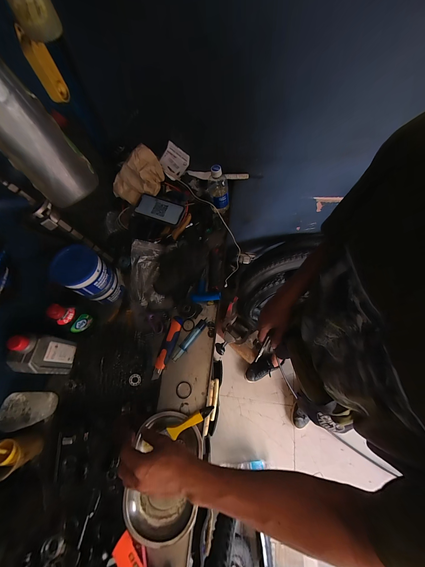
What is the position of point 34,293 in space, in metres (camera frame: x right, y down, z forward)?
(-0.447, 0.024, 0.531)

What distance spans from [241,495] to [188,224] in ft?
1.998

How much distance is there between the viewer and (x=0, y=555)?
0.403m

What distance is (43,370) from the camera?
1.520 ft

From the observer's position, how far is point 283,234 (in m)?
1.055

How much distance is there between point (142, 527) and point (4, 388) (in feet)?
1.303

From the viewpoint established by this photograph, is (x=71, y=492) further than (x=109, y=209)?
No

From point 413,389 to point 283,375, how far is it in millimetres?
1258

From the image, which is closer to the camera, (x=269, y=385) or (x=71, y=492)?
(x=71, y=492)

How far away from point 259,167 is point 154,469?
2.767ft

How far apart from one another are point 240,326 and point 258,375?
0.311 m

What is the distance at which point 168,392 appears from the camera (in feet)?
1.755

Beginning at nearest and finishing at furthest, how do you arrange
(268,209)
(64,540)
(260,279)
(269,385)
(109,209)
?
(64,540) → (109,209) → (268,209) → (260,279) → (269,385)

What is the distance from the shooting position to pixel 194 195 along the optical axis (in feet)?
2.264

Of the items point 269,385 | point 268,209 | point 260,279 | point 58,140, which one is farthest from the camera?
point 269,385

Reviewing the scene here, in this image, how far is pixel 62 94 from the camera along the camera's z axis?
508 mm

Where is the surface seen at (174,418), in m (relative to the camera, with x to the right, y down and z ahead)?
(-0.089, 0.321, 0.502)

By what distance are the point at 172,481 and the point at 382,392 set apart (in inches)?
13.20

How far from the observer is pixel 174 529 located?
431 millimetres

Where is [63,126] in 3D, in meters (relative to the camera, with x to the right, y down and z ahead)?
(-0.382, -0.402, 0.542)

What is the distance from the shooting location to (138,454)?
1.186 feet

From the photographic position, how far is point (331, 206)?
0.846 meters

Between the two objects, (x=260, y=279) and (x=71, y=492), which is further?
(x=260, y=279)
